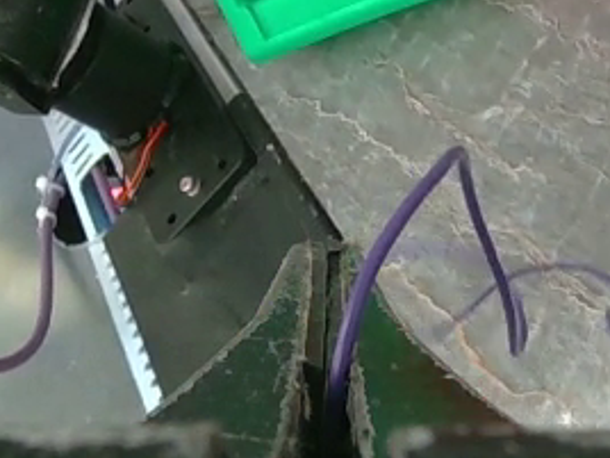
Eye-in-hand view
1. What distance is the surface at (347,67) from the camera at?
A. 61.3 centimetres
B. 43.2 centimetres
B
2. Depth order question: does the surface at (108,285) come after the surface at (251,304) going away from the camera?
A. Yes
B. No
A
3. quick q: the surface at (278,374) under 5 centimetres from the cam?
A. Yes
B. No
B
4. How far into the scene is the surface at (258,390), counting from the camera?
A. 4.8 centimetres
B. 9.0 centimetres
B
